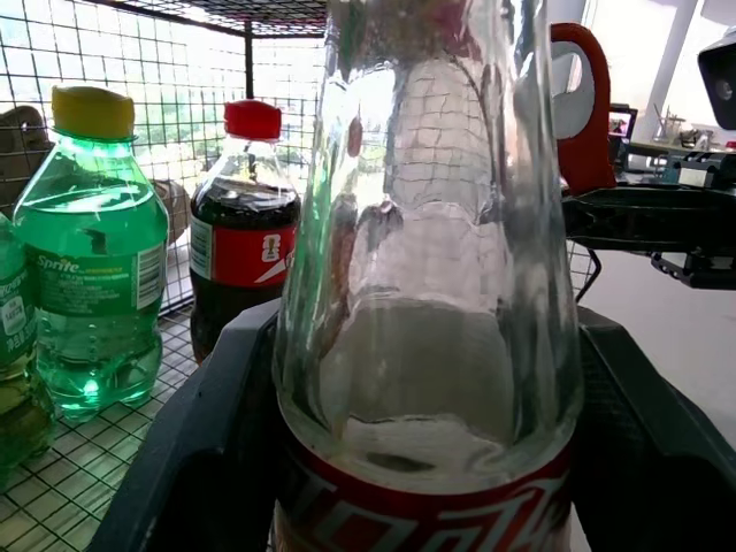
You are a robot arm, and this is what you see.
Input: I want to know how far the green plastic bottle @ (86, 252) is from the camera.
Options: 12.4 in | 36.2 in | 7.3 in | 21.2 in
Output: 7.3 in
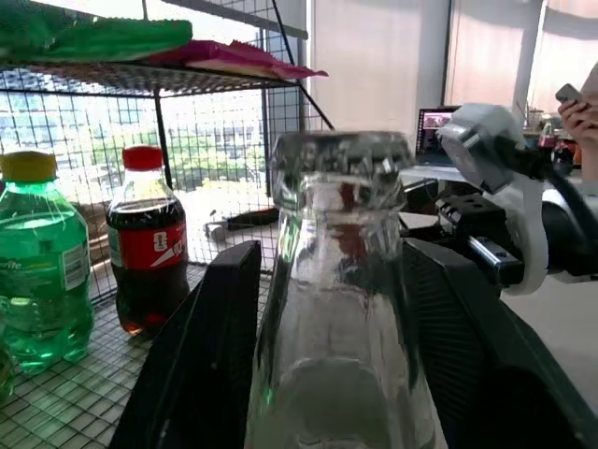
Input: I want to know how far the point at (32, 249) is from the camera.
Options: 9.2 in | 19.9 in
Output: 9.2 in
